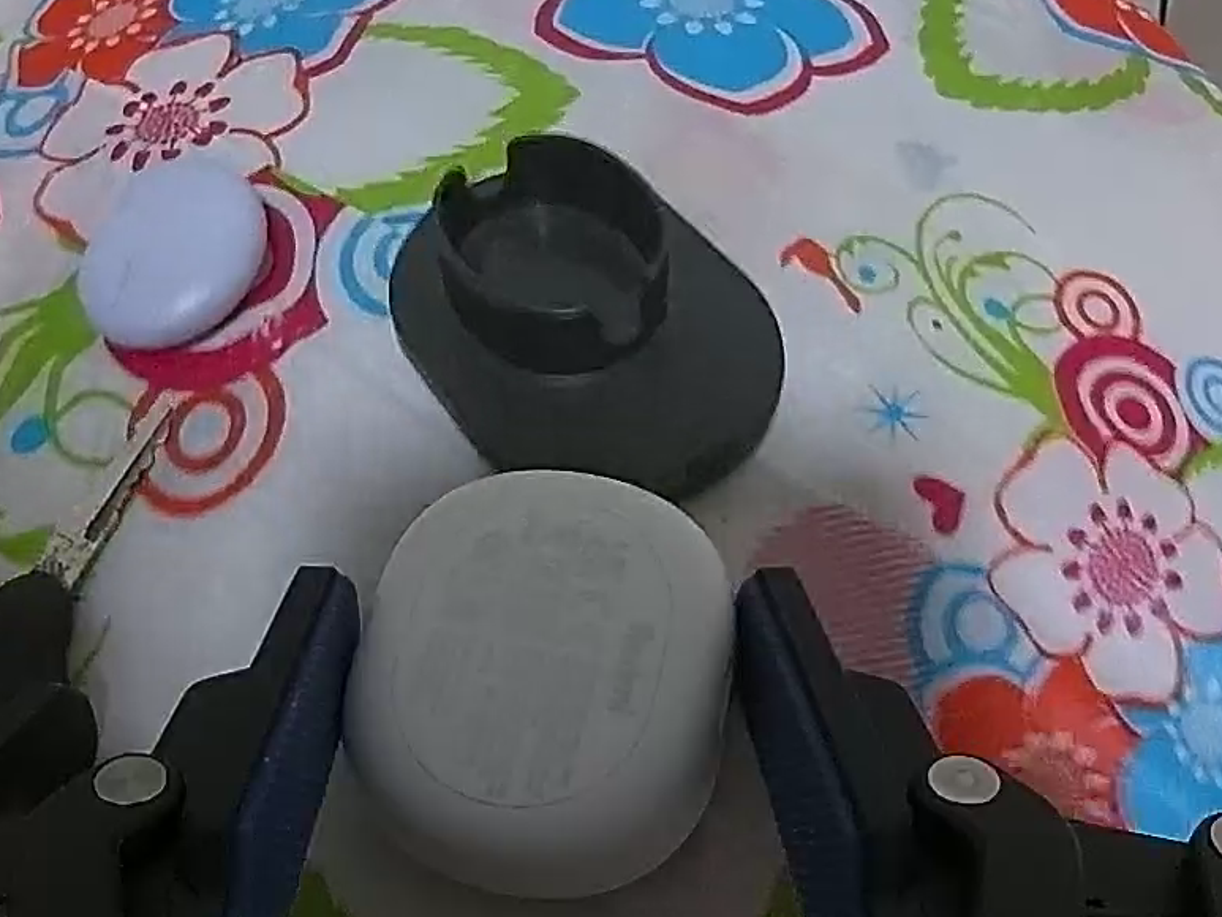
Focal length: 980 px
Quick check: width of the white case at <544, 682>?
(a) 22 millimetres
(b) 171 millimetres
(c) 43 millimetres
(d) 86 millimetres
(c)
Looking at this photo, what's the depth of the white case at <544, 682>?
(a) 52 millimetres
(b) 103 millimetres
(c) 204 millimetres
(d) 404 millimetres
(b)
